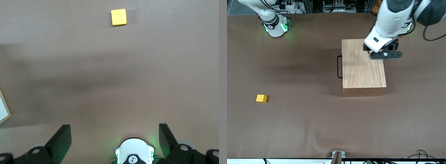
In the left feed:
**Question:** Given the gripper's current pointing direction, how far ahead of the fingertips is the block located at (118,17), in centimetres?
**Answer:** Around 39.0 centimetres forward.

